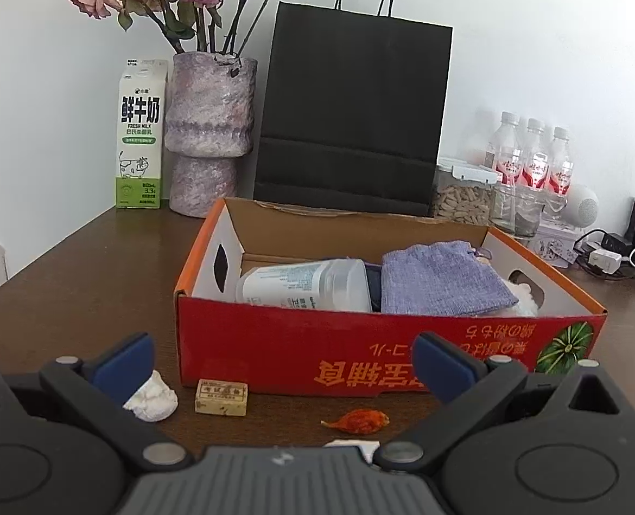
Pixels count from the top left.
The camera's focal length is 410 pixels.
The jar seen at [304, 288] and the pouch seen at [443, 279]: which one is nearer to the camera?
The jar
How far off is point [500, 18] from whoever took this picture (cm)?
About 58.1 centimeters
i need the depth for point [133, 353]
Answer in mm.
About 117 millimeters
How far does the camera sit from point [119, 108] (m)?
About 0.521 meters
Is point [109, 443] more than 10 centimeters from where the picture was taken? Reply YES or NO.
NO
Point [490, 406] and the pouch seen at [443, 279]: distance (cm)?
About 26.6 centimeters
